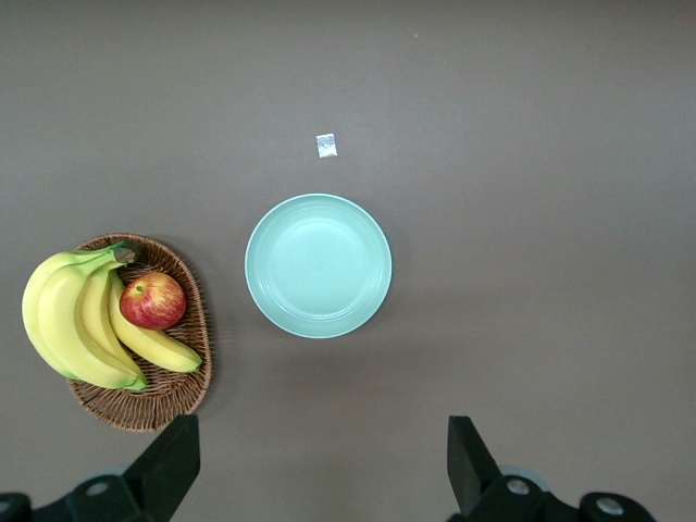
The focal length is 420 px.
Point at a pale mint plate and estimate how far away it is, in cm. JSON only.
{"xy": [319, 264], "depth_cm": 59.0}
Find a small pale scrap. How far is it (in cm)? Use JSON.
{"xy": [326, 145], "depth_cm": 57.4}
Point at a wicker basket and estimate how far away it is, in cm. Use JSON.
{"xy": [175, 386], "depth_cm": 60.7}
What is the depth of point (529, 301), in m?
0.604
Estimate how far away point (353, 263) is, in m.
0.590
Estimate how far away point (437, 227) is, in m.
0.590
